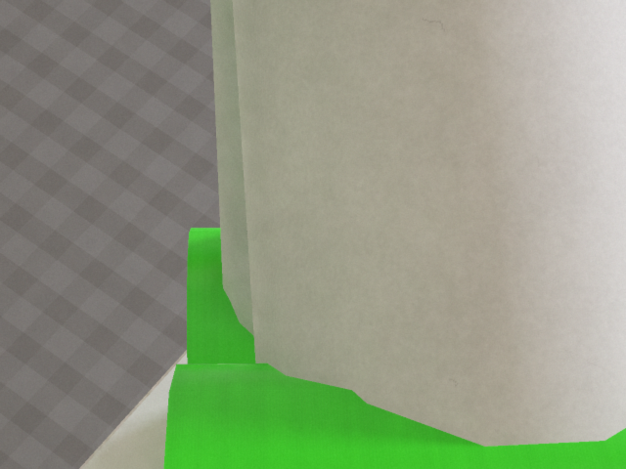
(1) From this vantage point, how far off is the surface at (344, 351)? Measure in cm. A rough figure will do.
Solution: 22 centimeters
(2) What depth would a depth sensor at the camera report for the surface at (202, 339)? Measure in cm. A rough figure will do.
Solution: 66 centimeters
(3) Find the depth of the surface at (300, 468). Measure in cm. A rough figure will do.
Solution: 20 centimeters
(4) From where this photo was taken, how far away is the surface at (568, 178)? Measure in cm. A rough figure will do.
Solution: 22 centimeters
(5) distance camera the surface at (510, 350)
Measure in cm. A rough figure will do.
Solution: 21 centimeters
(6) whether the surface at (231, 209) is farther from the viewer than the surface at (22, 293)
Solution: No
(7) How far apart are the surface at (344, 351) and the surface at (568, 178) in real space, point to point? Measure in cm. A rough figure will do.
Solution: 3 centimeters
